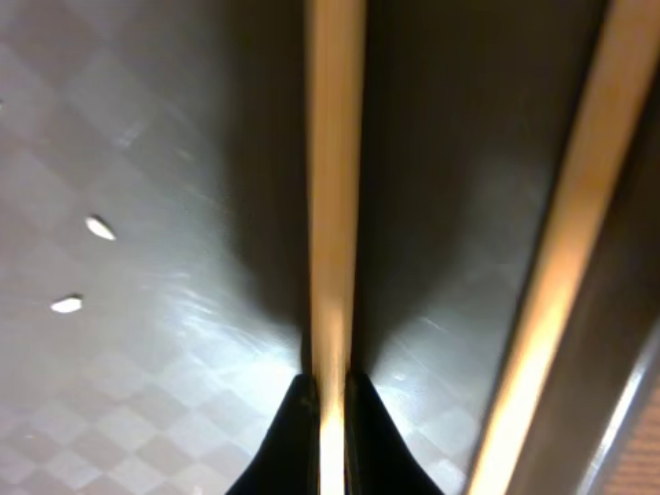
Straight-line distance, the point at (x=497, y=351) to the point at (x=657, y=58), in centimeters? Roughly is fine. roughly 6 cm
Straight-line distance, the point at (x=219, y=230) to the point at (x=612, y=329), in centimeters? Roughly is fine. roughly 8 cm
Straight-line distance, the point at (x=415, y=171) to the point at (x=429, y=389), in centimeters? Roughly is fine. roughly 5 cm
